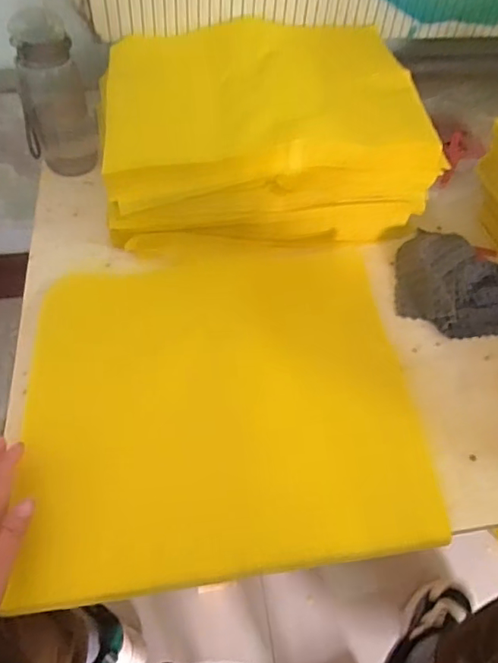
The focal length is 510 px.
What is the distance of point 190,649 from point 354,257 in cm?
59.6

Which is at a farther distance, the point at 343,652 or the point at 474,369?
the point at 343,652

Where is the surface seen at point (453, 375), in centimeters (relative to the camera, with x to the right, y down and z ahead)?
(21.2, 4.6, 53.0)

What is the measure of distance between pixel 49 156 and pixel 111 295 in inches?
11.57

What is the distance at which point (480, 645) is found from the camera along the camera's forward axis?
530 mm

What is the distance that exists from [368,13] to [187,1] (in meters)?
0.25

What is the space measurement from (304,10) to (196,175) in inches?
13.04

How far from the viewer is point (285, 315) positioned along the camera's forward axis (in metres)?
0.53

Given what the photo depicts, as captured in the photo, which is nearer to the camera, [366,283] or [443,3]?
[366,283]

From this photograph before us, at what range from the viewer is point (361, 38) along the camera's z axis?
65.7 cm

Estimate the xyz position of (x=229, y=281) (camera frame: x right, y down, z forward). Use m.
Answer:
(-0.021, -0.054, 0.552)

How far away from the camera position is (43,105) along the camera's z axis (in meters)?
0.65

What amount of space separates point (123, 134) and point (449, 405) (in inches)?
17.20

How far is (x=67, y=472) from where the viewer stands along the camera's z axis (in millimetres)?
423

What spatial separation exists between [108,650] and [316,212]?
1.983ft

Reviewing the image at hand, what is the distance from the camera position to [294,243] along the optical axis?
0.65 meters

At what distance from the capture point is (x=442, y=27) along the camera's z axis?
0.74 meters

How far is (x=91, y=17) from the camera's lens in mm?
650

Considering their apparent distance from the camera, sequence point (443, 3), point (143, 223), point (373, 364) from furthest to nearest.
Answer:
point (443, 3) → point (143, 223) → point (373, 364)

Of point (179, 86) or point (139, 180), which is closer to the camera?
point (139, 180)

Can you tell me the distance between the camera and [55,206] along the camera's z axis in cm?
66.8

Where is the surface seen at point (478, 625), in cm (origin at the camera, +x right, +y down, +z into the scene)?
(24.2, 31.0, 53.9)

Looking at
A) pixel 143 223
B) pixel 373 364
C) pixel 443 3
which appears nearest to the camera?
pixel 373 364
